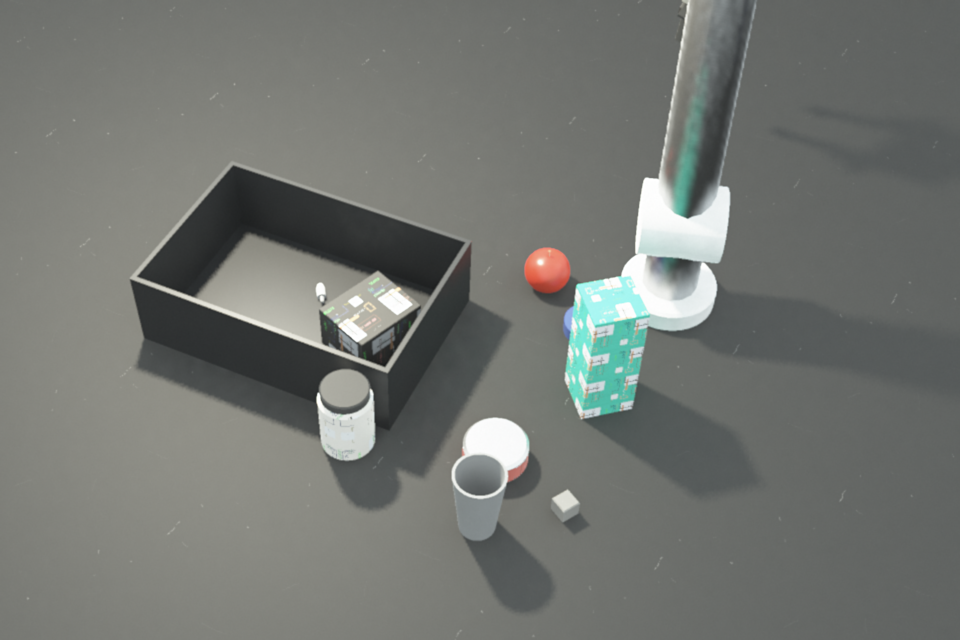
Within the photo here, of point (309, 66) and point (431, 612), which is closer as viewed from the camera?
point (431, 612)

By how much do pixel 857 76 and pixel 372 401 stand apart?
1.14 m

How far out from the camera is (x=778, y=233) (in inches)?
78.68

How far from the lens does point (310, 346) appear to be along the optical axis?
5.458 ft

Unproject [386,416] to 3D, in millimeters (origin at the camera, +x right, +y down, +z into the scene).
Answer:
(-122, 126, 1703)

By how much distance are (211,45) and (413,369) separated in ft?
2.78

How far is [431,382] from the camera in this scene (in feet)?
5.84

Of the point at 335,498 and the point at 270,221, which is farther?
the point at 270,221

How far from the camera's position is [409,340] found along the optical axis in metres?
1.68

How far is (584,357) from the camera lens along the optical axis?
167.7 cm

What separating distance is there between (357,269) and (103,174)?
45.3cm

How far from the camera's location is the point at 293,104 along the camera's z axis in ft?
7.11

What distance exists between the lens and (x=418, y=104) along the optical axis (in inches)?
85.72

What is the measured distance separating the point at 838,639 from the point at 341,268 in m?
0.86

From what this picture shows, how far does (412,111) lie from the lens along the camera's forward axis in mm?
2165

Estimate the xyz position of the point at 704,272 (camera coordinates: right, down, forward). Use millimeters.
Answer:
(324, -69, 1888)

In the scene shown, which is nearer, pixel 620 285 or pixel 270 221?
pixel 620 285
